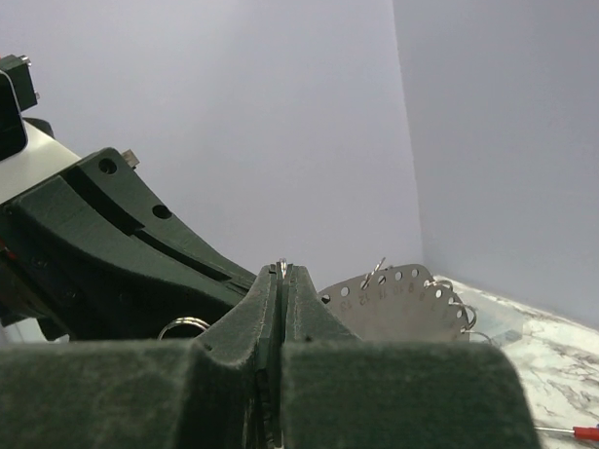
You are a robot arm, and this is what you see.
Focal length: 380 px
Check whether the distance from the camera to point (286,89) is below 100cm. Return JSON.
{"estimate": true}
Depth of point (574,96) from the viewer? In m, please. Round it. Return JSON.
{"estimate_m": 0.59}
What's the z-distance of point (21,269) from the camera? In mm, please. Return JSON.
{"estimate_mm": 164}
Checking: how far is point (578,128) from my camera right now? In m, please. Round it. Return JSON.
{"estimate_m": 0.59}
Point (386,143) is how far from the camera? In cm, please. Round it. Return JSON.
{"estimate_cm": 92}
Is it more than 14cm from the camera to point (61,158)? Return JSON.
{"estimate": true}
